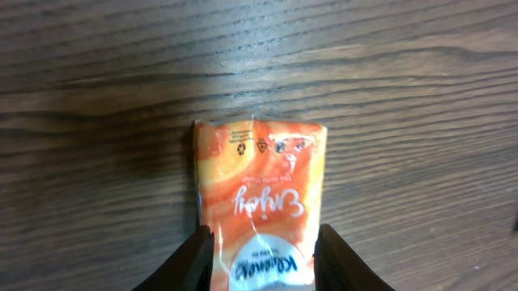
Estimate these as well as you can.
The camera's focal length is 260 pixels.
Please tell me the depth of the packet @ column 263, row 246 as seen from the camera. No need to be exact. Spell it out. Answer: four inches
Operator here: in the gripper camera, should I jog up or down to aim at the packet @ column 263, row 246? Answer: down
